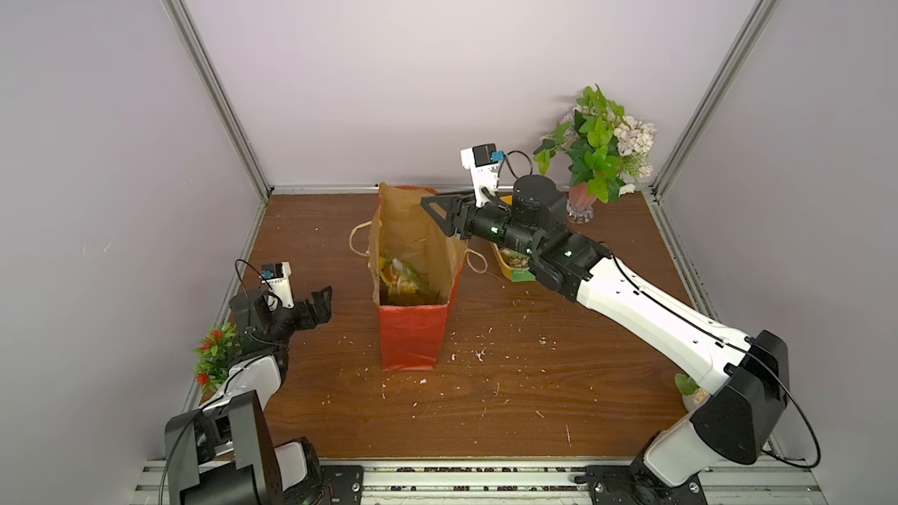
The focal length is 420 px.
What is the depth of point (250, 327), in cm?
68.3
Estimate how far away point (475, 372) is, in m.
0.889
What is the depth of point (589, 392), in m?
0.863
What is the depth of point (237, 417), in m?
0.448
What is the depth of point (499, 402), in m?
0.851
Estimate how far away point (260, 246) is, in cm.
112.5
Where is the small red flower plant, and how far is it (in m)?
(219, 348), 0.757 m
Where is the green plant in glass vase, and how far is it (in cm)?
(598, 139), 88.8 cm
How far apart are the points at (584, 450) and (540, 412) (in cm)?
10.2
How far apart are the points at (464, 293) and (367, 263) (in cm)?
34.2
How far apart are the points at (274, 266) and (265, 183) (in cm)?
55.1
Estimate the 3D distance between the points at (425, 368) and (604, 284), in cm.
49.8
